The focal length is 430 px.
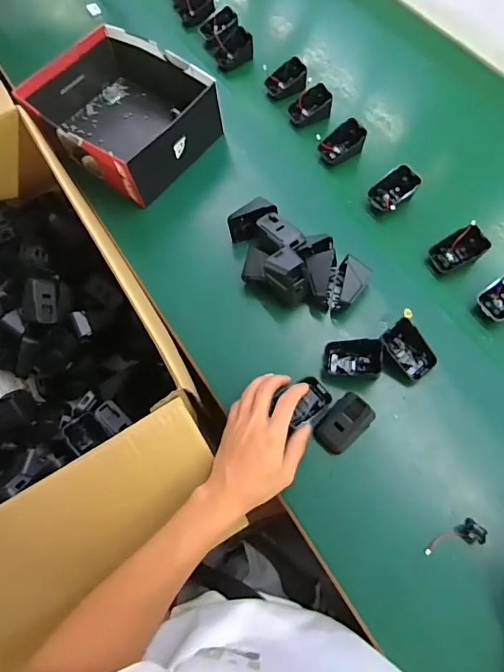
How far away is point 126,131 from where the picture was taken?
28.13 inches

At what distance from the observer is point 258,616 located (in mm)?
460

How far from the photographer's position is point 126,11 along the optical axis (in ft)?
2.88

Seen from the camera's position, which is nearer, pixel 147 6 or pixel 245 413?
pixel 245 413

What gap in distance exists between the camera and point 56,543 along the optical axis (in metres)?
0.40

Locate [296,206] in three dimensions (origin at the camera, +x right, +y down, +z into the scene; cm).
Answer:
(7.5, -21.7, 72.0)

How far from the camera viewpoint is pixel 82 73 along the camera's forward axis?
0.70 meters

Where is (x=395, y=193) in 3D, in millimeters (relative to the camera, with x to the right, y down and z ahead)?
(206, -204, 618)

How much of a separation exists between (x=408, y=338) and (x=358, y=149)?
1.053 feet

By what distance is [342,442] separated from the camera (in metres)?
0.47

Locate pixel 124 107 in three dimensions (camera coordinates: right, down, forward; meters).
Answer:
(-0.215, -0.385, 0.728)

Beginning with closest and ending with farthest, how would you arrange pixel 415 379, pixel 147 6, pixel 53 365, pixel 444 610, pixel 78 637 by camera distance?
pixel 78 637 → pixel 444 610 → pixel 415 379 → pixel 53 365 → pixel 147 6

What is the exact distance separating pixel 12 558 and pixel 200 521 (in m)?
0.17

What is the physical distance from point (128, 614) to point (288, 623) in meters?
0.17

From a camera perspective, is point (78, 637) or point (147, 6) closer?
point (78, 637)

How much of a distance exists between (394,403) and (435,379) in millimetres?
59

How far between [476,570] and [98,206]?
26.11 inches

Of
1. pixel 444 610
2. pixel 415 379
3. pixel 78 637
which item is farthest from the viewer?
pixel 415 379

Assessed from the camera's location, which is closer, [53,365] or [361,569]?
[361,569]

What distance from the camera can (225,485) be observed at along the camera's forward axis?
1.401 ft

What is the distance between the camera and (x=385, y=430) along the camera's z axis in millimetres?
494

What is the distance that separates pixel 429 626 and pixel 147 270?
0.58 metres

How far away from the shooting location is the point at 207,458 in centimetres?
46.6
